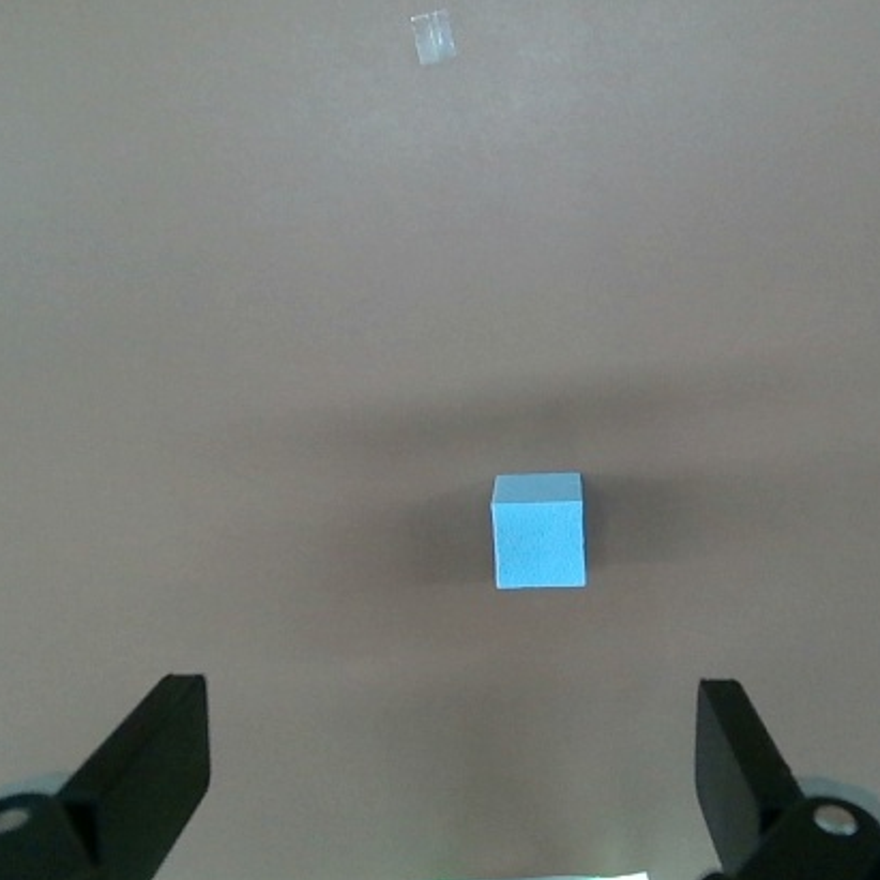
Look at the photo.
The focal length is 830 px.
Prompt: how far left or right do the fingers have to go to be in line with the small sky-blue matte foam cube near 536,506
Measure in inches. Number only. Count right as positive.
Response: 1.1

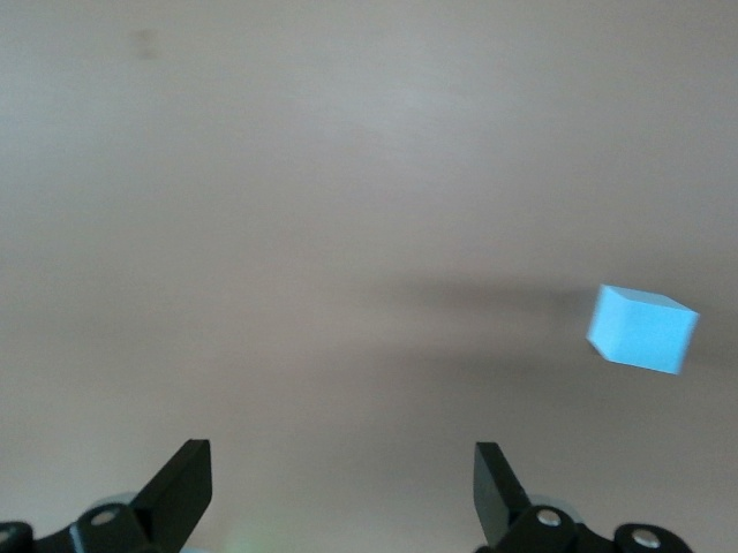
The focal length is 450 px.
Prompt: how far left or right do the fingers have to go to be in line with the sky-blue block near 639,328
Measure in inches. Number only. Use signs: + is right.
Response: 9.6

